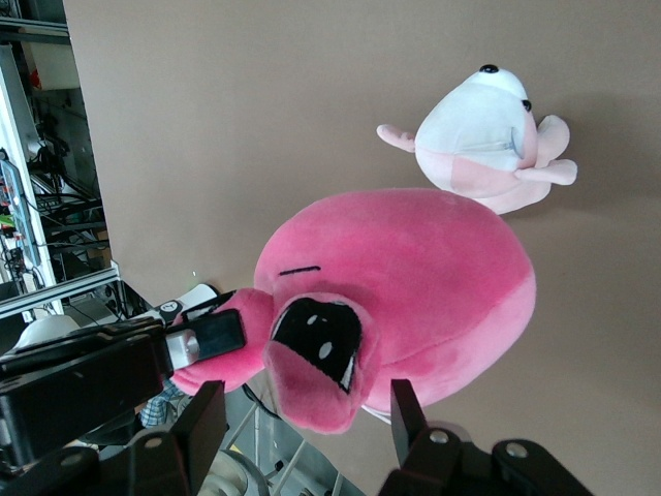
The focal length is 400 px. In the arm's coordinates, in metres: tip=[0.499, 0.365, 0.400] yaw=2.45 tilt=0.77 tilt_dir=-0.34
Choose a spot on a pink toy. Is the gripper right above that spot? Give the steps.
Pink toy: at (478, 147)
Where the gripper would land: (561, 207)
Gap right in the picture: about -0.034 m
Gap up in the picture: about 0.077 m
Picture right, in the arm's axes = (cos(yaw), sin(yaw)) = (cos(2.45), sin(2.45)) = (-0.770, 0.638)
Picture up, in the arm's axes = (-sin(yaw), cos(yaw)) = (-0.638, -0.770)
Move = gap right * picture right + gap up * picture up = -0.034 * (-0.770, 0.638) + 0.077 * (-0.638, -0.770) = (-0.023, -0.081) m
Goal = tip + move = (0.499, 0.365) + (-0.023, -0.081) = (0.476, 0.284) m
Distance to move = sqrt((-0.023)^2 + (-0.081)^2) = 0.084 m
Lined up (within 0.02 m)? 0.084 >= 0.02, so no
